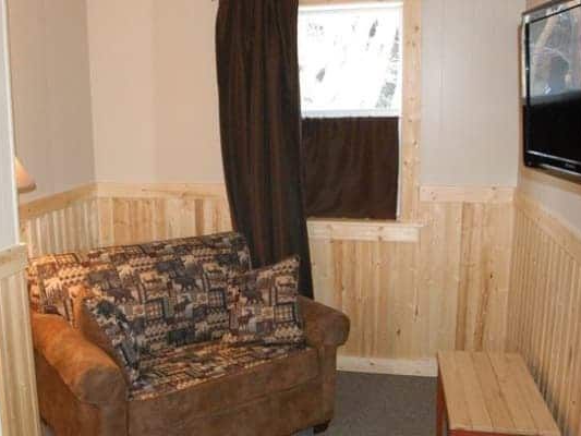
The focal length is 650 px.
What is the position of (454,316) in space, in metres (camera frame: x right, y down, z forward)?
(0.95, 0.58, 3.93)

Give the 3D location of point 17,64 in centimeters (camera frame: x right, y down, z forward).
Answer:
(-136, -77, 318)

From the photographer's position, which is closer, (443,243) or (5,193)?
(5,193)

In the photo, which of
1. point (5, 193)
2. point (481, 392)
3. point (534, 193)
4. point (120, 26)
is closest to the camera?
point (5, 193)

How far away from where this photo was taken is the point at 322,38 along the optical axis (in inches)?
150

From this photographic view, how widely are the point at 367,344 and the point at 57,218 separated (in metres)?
1.99

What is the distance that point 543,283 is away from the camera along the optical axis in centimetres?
308

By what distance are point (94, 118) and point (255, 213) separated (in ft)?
4.01

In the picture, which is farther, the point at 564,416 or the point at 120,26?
the point at 120,26

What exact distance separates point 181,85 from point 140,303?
147cm

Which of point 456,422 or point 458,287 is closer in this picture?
point 456,422

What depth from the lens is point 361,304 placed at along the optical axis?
3.99m

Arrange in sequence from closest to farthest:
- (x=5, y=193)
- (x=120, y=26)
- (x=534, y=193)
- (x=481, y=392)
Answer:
(x=5, y=193) < (x=481, y=392) < (x=534, y=193) < (x=120, y=26)

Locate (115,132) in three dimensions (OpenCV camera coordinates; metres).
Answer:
(-1.11, -0.54, 4.06)

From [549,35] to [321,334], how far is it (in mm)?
1601

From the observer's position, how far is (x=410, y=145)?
380 centimetres

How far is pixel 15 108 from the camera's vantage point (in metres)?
3.17

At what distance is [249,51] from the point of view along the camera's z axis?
3.69 meters

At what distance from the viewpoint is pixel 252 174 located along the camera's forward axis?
378 centimetres

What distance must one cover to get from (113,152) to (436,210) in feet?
6.59

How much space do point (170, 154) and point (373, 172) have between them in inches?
49.2

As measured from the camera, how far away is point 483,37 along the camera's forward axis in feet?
12.0

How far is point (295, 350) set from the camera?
3086 mm
